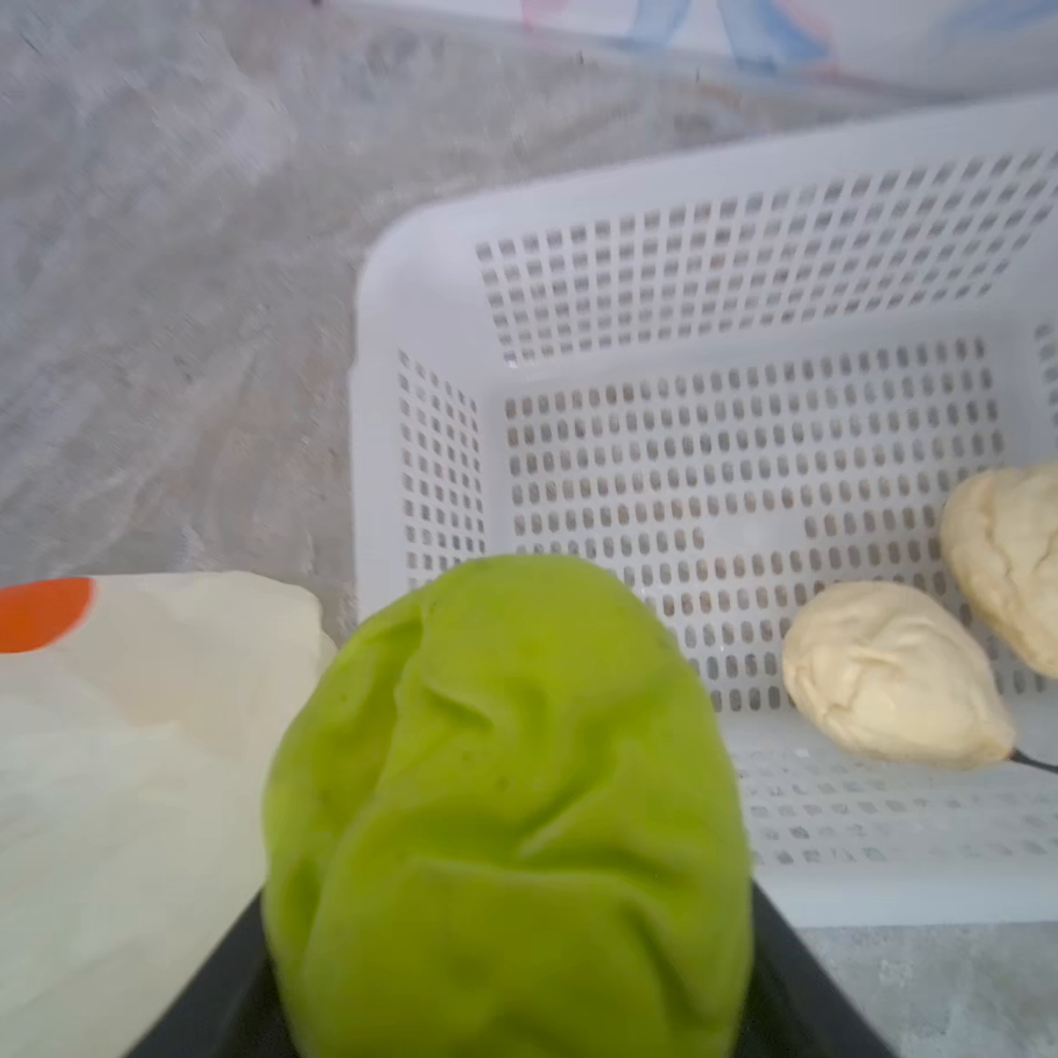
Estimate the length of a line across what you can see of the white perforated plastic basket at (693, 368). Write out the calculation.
True size ≈ 27.3 cm
Opposite edges: (866, 124), (897, 922)
Size in the image = √((897 - 866)² + (922 - 124)²) = 799 px
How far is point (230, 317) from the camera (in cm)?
37.9
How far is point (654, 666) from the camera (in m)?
0.070
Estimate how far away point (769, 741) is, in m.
0.279
